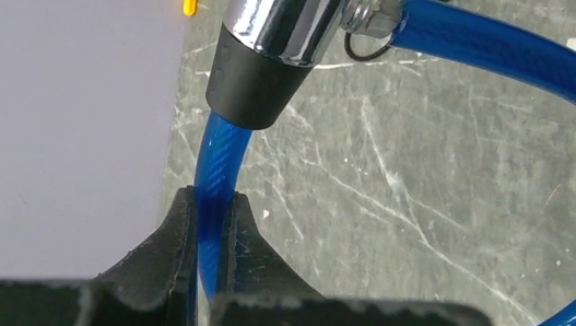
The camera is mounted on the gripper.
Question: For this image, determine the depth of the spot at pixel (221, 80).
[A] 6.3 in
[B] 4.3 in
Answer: [B]

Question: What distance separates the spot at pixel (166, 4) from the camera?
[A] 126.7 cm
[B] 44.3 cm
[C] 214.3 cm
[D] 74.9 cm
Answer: [D]

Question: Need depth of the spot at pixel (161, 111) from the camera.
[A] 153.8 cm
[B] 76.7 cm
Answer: [B]

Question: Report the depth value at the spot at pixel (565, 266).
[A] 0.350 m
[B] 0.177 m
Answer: [A]

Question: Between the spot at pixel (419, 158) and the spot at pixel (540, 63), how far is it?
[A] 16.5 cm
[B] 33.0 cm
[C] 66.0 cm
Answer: [B]

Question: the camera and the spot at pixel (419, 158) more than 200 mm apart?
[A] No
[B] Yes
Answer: [B]

